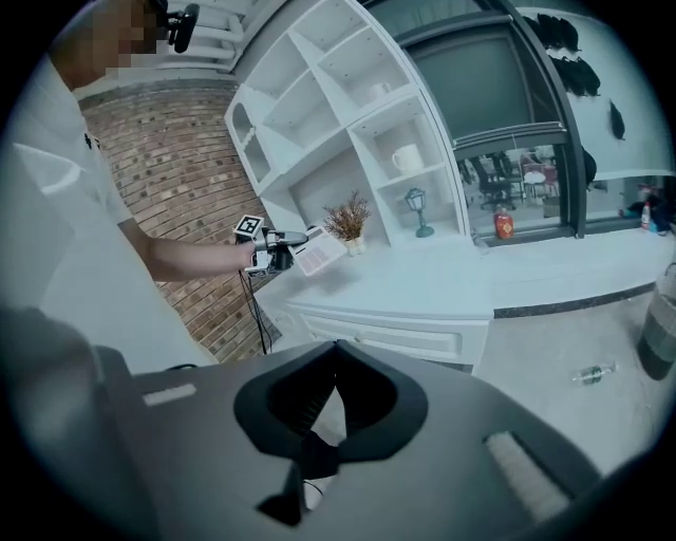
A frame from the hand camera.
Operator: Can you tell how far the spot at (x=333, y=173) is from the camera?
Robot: About 87.8 cm.
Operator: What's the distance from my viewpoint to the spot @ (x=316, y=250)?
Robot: About 40.4 cm.
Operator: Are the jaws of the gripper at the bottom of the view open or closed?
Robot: The gripper's jaws look closed, with their tips meeting.
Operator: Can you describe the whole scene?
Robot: A person in a white top stands on the left by a brick-patterned wall, wearing a device on one hand and reaching toward a pale, flat object. In front of them is a white shelving unit with a mug, a small lantern and a dried plant on it. To the right are dark-framed windows, a white ledge and a clear bottle lying on the floor.
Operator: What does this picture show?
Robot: A wide-angle view from a gripper shows a person in a white top reaching toward a white shelving unit with a device on their hand.
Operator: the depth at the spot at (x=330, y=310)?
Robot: About 46.6 cm.
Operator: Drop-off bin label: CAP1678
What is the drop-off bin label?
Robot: The drop-off bin label is CAP1678.
